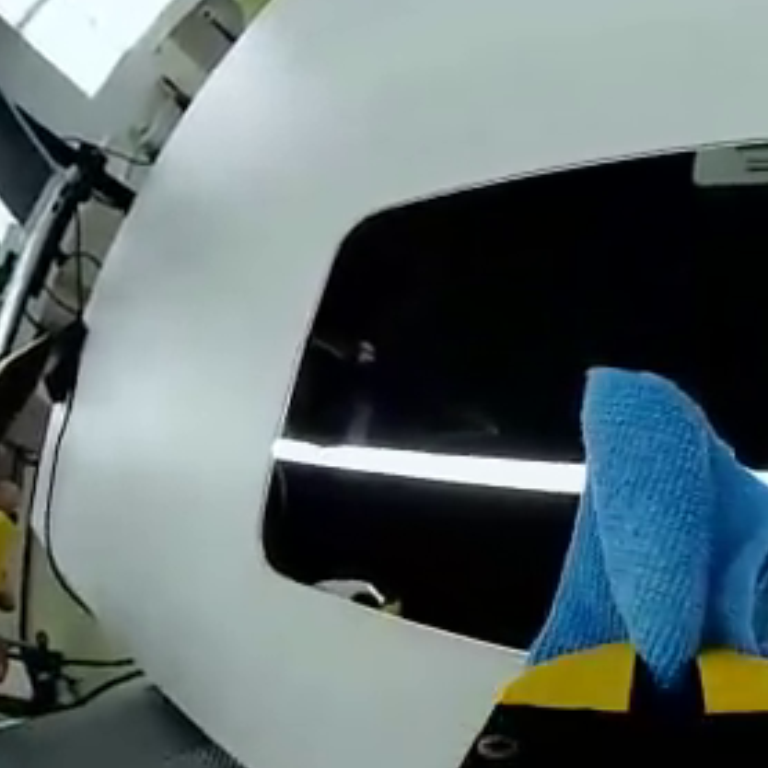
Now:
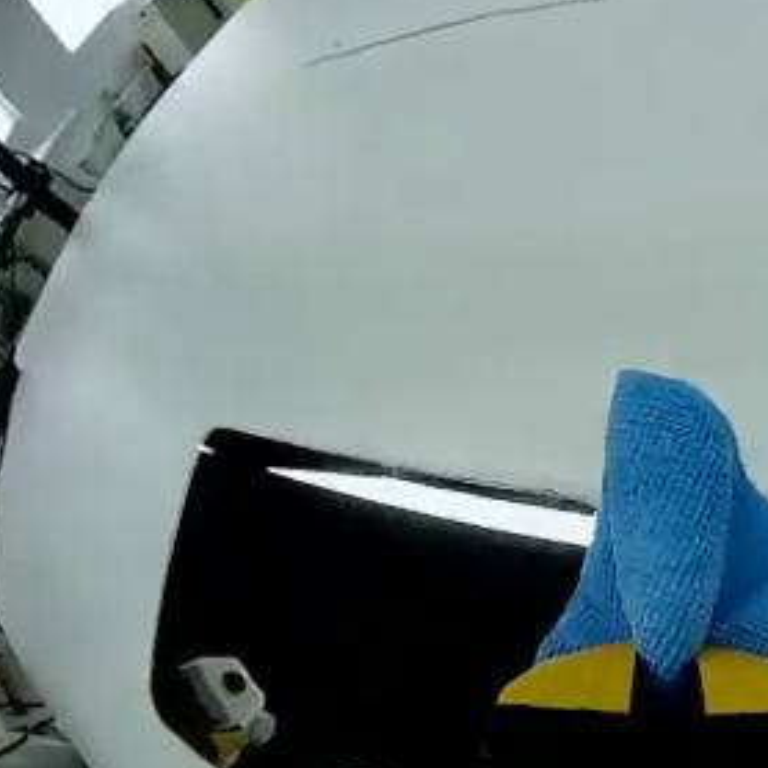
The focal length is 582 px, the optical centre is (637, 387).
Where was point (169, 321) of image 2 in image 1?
[285, 177]
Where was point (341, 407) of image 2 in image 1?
[537, 145]
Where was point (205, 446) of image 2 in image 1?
[353, 238]
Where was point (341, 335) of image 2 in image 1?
[521, 99]
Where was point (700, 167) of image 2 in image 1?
out of view
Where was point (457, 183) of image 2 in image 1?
out of view
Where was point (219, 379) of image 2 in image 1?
[363, 186]
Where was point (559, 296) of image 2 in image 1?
[759, 24]
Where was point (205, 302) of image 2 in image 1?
[332, 143]
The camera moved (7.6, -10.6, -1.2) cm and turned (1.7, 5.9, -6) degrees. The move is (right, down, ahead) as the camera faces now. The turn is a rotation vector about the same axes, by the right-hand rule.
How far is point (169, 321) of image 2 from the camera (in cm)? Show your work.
Same point in image 1: (285, 177)
Lens distortion: too large to triangulate
Estimated depth ≈ 29.9 cm
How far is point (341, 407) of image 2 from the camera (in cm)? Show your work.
Same point in image 1: (537, 145)
Lens distortion: too large to triangulate
Estimated depth ≈ 23.0 cm
